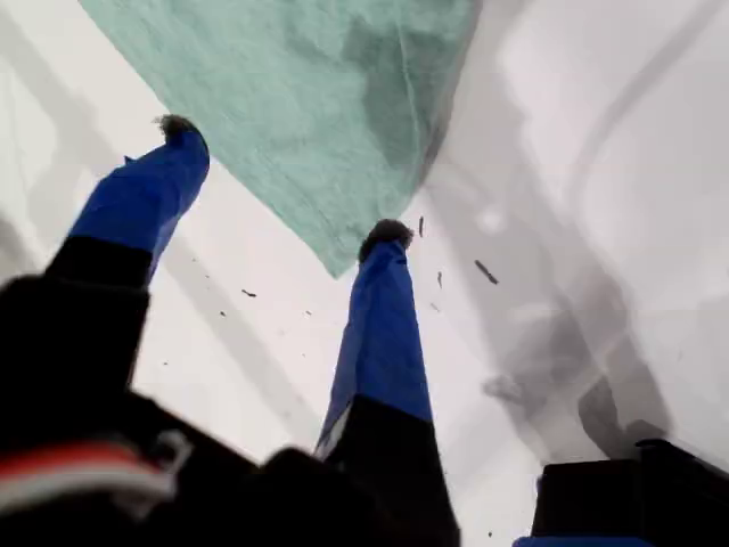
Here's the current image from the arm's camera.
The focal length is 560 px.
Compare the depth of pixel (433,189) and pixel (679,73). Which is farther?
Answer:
pixel (433,189)
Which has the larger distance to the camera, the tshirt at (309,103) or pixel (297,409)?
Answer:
pixel (297,409)
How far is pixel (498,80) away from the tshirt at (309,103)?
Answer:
around 9.4 cm
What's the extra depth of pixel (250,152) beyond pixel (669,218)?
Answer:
around 7.5 cm
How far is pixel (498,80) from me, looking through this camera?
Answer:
around 24.6 cm
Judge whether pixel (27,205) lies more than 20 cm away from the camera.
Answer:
yes
